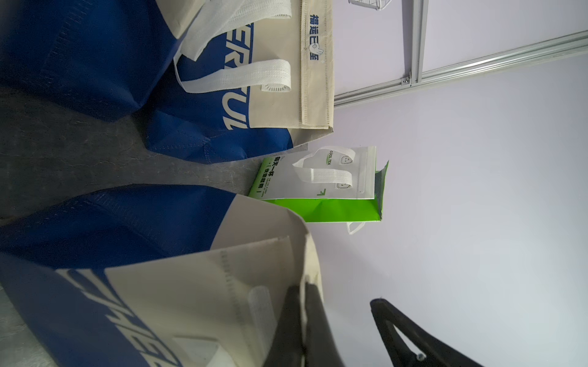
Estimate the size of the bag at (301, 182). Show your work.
Real span: about 26.9 cm
Edges: (256, 177), (383, 191)
Span in the image = sqrt((383 - 256)^2 + (191 - 177)^2) = 128 px
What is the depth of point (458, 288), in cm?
58.8
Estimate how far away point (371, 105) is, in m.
0.779
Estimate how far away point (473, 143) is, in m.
0.626
